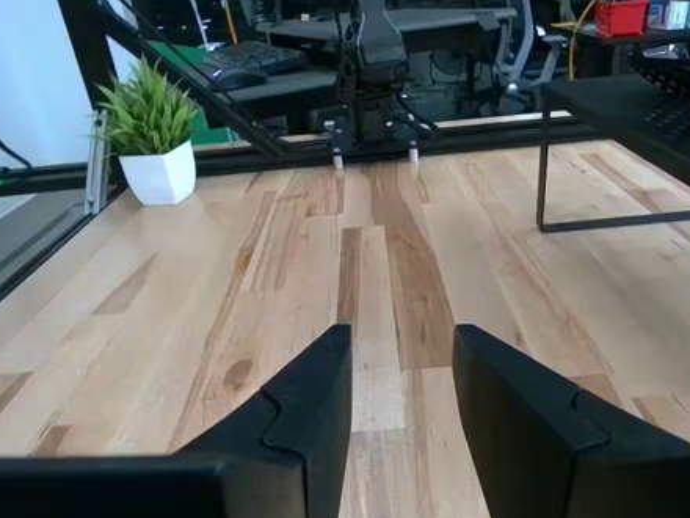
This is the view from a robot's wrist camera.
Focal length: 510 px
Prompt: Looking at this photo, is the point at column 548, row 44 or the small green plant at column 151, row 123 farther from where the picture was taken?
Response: The point at column 548, row 44 is the farther one.

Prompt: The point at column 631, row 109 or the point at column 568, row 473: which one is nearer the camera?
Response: The point at column 568, row 473.

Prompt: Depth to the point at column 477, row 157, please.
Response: The depth is 698 mm.

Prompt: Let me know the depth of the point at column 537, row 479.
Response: Looks like 67 mm.

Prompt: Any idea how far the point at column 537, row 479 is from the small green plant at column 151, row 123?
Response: Estimated: 610 mm.

